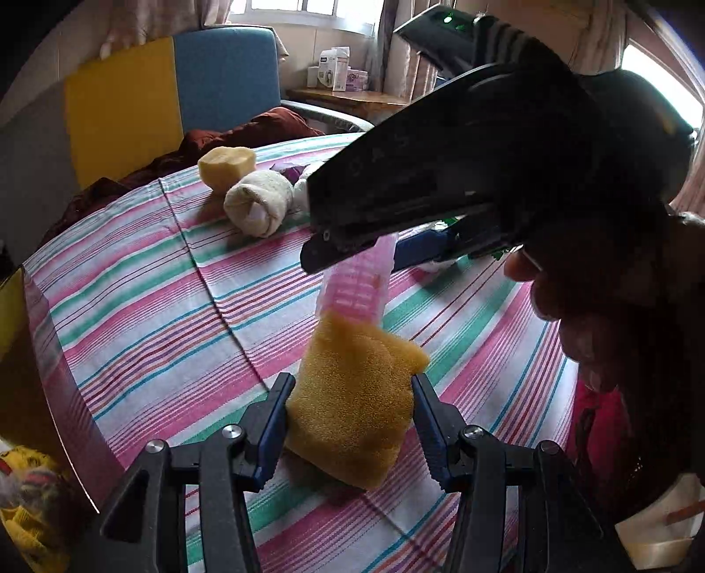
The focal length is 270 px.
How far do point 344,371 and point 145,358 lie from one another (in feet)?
0.429

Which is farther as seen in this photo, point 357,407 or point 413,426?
point 413,426

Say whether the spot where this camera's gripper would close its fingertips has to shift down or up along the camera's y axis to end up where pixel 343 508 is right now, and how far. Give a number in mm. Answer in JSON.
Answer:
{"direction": "down", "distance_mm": 59}

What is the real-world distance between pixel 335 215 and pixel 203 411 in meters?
0.120

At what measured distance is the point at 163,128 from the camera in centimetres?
54.2

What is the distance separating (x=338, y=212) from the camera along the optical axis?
7.9 centimetres

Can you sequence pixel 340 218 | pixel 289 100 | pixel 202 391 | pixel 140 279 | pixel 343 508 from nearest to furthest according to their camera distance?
pixel 340 218 < pixel 343 508 < pixel 202 391 < pixel 140 279 < pixel 289 100

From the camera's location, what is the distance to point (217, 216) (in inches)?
9.49

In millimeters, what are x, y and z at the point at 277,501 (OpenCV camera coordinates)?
(-34, 90, 100)

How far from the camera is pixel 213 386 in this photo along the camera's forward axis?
0.134m

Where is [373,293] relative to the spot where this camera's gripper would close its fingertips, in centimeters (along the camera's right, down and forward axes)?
(1.2, -4.3, 0.8)

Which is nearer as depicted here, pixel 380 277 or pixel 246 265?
pixel 380 277

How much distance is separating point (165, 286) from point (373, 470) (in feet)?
0.629

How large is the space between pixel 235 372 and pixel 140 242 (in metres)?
0.187

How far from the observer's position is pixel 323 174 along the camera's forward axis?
7.7 centimetres

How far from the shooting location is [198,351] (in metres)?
0.145

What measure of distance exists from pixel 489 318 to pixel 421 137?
0.173m

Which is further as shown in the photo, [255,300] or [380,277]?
[255,300]

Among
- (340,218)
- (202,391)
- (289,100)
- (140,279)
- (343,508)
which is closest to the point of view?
(340,218)

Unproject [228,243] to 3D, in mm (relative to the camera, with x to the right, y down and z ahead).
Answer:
(-106, -56, 214)

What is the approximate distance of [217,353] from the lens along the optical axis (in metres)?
0.147

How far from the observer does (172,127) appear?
22.03 inches

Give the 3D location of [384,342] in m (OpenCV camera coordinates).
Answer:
(0.015, 0.015, 0.120)

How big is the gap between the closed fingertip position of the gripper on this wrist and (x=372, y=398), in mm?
27

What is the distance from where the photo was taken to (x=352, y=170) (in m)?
0.070

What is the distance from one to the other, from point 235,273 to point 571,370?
0.929ft

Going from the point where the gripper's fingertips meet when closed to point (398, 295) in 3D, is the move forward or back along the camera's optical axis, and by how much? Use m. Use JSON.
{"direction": "forward", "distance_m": 0.068}
